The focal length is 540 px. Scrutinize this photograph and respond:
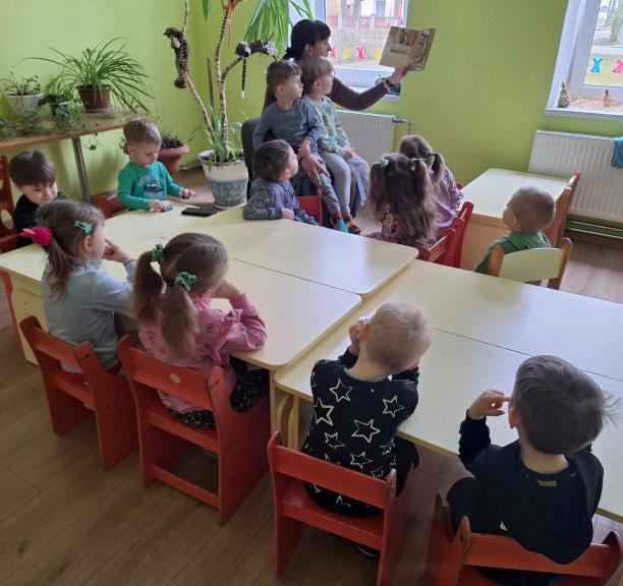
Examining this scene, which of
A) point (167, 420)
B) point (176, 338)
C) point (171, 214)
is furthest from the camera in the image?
point (171, 214)

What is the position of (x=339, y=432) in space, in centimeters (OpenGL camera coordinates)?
(7, -34, -131)

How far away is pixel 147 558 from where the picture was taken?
1.60 meters

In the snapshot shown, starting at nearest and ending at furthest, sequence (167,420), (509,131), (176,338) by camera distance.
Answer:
(176,338) → (167,420) → (509,131)

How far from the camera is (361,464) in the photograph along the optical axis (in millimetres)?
1324

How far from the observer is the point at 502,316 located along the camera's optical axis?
1773 mm

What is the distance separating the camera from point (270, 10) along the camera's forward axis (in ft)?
12.5

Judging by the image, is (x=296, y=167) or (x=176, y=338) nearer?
(x=176, y=338)

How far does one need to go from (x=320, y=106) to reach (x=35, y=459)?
2304mm

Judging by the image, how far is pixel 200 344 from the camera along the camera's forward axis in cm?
152

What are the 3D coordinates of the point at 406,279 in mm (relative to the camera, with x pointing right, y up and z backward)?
(356, 51, -2033)

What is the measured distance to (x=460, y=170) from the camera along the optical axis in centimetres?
416

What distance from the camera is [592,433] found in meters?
1.04

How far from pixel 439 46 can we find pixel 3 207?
3026 mm

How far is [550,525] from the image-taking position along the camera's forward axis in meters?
1.08

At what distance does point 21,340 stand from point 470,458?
2.16 meters

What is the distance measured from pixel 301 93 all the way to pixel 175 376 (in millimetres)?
2054

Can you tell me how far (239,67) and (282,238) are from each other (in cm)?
325

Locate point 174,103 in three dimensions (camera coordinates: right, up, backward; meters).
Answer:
(-1.24, 1.72, -4.92)

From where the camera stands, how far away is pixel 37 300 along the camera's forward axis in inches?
86.1

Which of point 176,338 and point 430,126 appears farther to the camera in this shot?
point 430,126

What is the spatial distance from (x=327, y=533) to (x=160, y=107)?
4.16 meters
